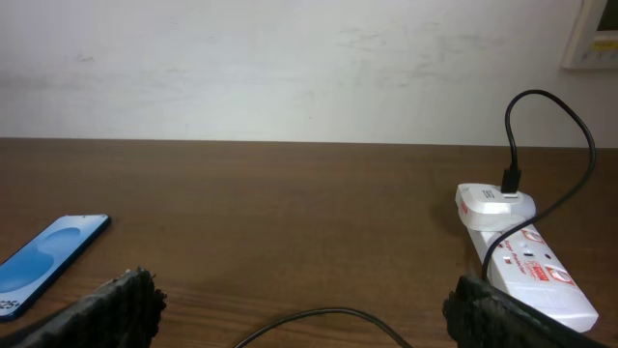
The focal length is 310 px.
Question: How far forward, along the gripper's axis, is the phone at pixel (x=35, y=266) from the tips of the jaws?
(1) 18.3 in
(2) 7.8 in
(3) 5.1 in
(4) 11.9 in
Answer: 2

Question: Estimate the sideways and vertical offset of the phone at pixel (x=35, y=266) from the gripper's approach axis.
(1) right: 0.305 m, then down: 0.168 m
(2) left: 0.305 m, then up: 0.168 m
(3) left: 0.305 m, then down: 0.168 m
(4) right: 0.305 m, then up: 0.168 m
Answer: 3

